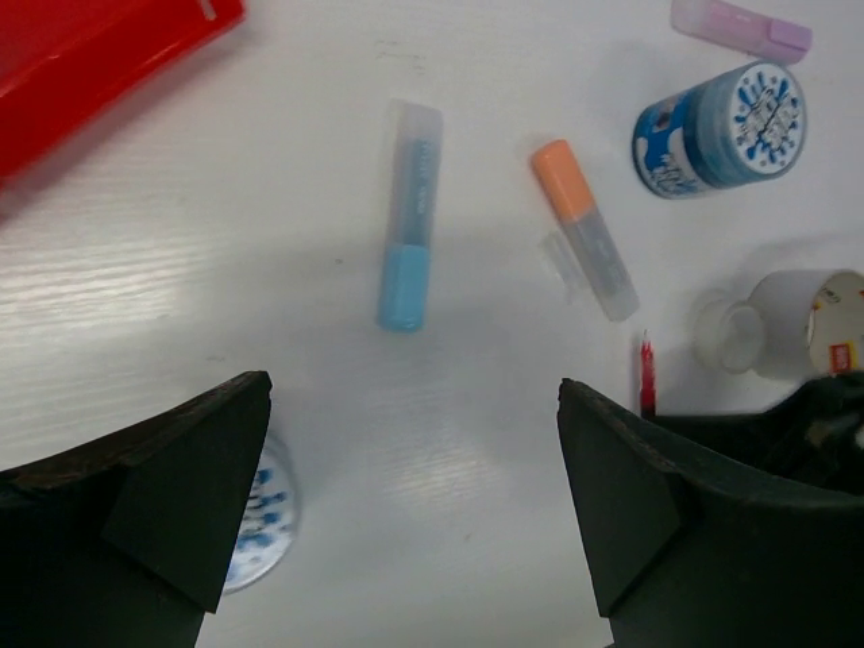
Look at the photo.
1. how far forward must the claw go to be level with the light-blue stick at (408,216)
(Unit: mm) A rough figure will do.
That'd be 136 millimeters.
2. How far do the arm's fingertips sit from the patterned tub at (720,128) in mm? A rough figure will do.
241 millimeters in a straight line.
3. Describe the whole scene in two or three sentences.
A pale tabletop seen from above holds several small coloured tubes, some patterned tubs and part of a red object in the top left corner. Two dark gripper fingers reach in from the bottom of the view, with nothing held between them. A black object and something with a red tip are partly visible on the right.
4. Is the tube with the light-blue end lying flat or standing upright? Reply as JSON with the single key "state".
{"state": "lying flat"}
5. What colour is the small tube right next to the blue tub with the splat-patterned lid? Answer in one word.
Pink
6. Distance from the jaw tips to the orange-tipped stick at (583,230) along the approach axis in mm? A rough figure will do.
About 163 millimeters.
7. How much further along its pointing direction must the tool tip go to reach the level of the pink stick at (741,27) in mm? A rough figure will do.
301 millimeters from the fingertips.
